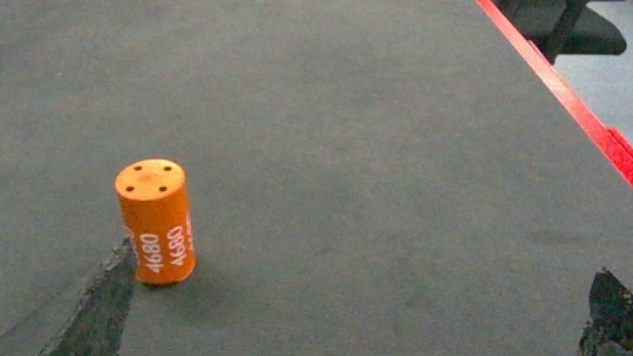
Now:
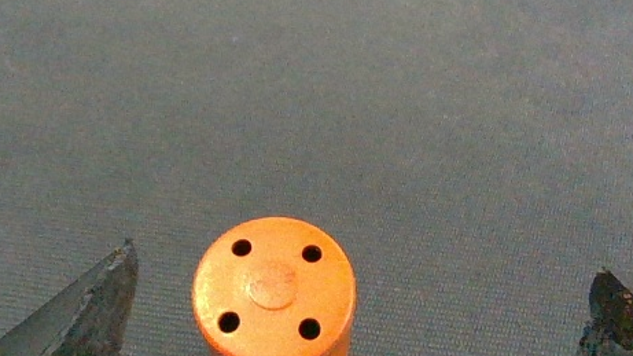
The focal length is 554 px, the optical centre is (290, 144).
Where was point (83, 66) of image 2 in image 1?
[55, 137]
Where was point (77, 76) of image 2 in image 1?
[52, 142]
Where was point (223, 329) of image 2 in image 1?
[127, 191]
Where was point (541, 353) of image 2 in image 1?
[297, 245]
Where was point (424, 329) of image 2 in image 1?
[240, 239]
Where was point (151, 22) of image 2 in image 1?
[99, 114]
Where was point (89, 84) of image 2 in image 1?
[60, 145]
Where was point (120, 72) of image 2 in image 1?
[79, 139]
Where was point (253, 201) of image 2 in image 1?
hidden
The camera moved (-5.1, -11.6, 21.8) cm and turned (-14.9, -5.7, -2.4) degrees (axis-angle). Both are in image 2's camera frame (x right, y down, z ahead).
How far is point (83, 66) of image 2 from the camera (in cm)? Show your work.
In image 1: (55, 137)
Lens distortion: small
Corrected for the turn = (55, 137) rotated by (14.9, 5.7, 2.4) degrees = (114, -17)
Parallax in y = -17 - 66 = -83 px
Pixels from centre = -17 - 144 = -161 px
Depth = (focal length * move down - pixels from centre * move ahead) / parallax = (554 * (-11.6) - (-161) * 21.8) / (-83) = (-6426.4 - (-3509.8)) / (-83) = -2916.6 / (-83) = 35.1 cm
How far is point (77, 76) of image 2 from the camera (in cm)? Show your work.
In image 1: (52, 142)
Lens distortion: small
Corrected for the turn = (52, 142) rotated by (14.9, 5.7, 2.4) degrees = (111, -12)
Parallax in y = -12 - 76 = -88 px
Pixels from centre = -12 - 144 = -156 px
Depth = (focal length * move down - pixels from centre * move ahead) / parallax = (554 * (-11.6) - (-156) * 21.8) / (-88) = (-6426.4 - (-3400.8)) / (-88) = -3025.6 / (-88) = 34.4 cm
